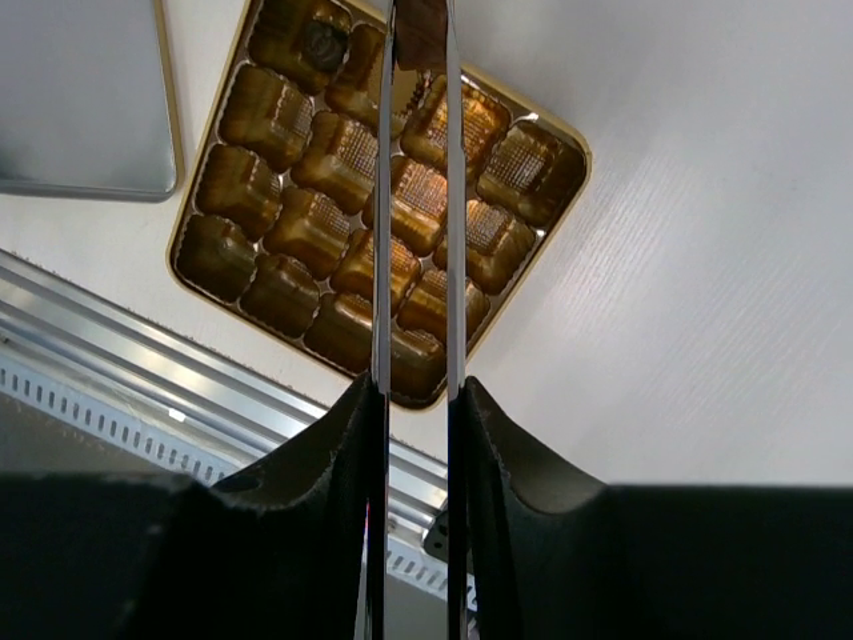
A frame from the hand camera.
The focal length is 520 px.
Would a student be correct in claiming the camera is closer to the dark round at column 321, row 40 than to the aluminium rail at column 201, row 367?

Yes

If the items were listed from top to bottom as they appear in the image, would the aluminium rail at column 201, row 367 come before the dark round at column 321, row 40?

No

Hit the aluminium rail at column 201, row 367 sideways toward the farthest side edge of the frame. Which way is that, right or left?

Right

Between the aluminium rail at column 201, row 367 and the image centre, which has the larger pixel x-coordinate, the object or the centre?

The centre

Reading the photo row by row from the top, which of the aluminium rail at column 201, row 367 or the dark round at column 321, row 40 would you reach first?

The dark round

